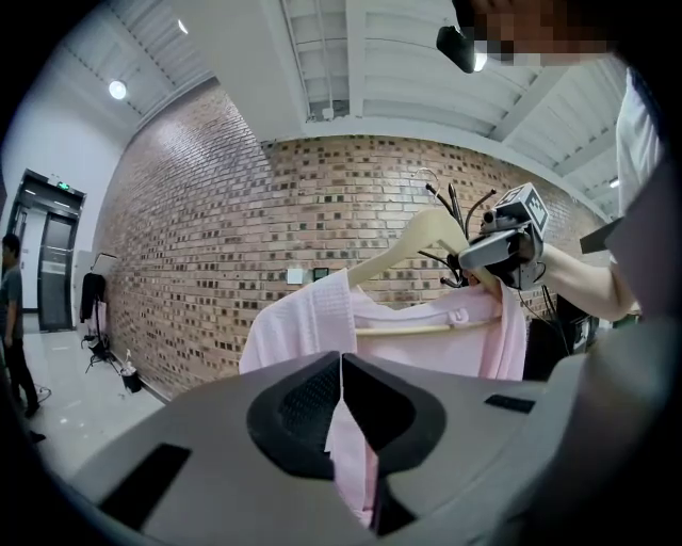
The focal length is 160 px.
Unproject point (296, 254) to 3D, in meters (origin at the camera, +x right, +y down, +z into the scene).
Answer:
(-0.283, -0.092, 1.013)

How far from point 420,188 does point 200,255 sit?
69.56 inches

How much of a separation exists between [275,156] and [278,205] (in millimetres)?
482

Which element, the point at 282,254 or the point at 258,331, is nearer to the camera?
the point at 258,331

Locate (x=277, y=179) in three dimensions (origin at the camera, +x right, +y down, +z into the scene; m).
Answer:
(-0.475, -0.671, 1.078)

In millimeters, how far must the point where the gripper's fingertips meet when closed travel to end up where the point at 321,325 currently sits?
68

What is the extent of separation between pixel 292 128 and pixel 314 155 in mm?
322

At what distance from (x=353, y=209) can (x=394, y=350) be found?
962 mm

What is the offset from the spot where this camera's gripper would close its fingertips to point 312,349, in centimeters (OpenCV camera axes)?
(-3.9, 3.6, 5.6)

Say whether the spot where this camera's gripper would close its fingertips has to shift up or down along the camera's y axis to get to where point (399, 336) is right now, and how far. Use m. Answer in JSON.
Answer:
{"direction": "down", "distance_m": 0.038}

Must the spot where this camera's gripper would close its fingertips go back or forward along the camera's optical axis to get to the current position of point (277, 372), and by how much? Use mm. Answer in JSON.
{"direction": "back", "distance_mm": 37}

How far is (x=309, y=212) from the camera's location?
103.5 centimetres

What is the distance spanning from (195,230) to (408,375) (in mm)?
1682

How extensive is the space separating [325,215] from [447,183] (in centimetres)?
95.1

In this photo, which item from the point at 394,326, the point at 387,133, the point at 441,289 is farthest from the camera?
the point at 387,133

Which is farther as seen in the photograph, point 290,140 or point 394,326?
point 290,140

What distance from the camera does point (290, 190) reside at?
106.1cm

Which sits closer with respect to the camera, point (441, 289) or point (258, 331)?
point (258, 331)

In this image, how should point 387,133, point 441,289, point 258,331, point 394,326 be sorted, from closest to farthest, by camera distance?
point 258,331
point 394,326
point 441,289
point 387,133

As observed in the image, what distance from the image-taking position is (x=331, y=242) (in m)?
1.01

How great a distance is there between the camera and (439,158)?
1030mm

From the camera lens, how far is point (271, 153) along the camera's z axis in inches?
43.78

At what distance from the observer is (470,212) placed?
52.9cm

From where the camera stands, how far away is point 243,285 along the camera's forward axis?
1.02 m

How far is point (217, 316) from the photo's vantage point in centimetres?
100.7

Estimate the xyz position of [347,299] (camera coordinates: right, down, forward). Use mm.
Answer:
(8, 34, 177)

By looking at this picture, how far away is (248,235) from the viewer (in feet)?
3.44
